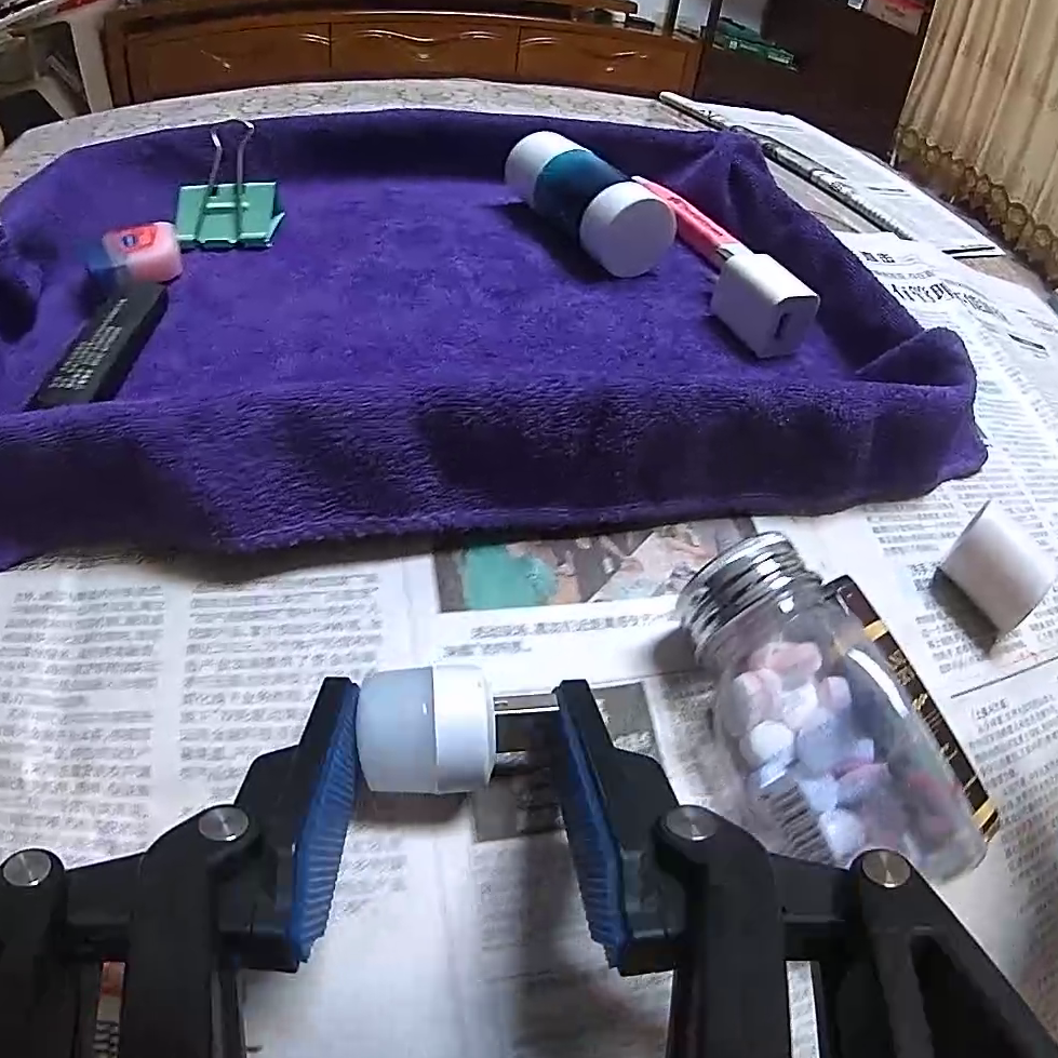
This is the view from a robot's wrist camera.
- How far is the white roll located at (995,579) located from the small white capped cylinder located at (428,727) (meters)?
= 0.166
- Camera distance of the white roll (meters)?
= 0.145
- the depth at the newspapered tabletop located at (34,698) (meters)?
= 0.124
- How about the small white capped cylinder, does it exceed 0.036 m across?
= No.
